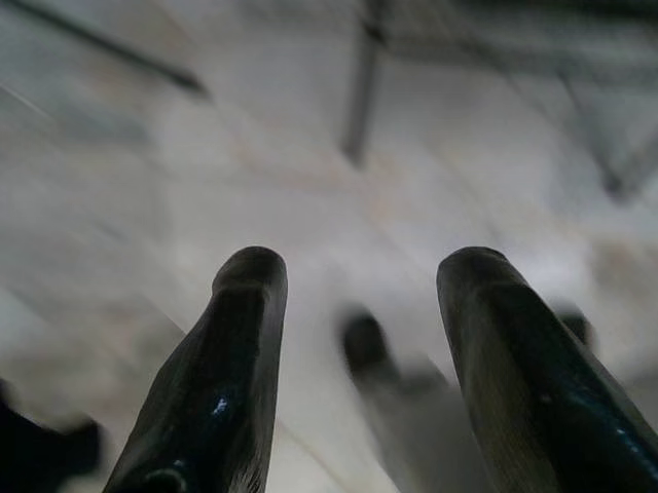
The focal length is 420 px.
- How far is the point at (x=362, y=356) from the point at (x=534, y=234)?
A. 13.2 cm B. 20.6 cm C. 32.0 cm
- C. 32.0 cm
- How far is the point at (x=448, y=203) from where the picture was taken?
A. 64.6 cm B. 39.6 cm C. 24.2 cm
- A. 64.6 cm
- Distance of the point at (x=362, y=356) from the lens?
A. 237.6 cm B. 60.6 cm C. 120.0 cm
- B. 60.6 cm
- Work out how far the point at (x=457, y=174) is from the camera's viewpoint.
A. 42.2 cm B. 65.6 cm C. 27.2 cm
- B. 65.6 cm
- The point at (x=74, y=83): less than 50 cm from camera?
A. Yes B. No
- B. No
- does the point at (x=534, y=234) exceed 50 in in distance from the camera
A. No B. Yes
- A. No
